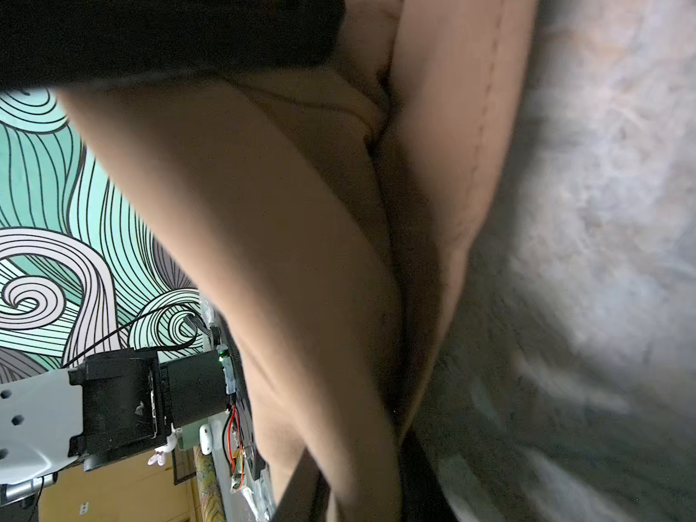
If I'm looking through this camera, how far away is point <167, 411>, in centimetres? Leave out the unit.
29.9
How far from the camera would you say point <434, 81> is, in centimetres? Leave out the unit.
6.2
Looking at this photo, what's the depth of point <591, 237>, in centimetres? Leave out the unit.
5.1
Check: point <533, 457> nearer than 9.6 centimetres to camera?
Yes
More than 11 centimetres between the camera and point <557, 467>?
No
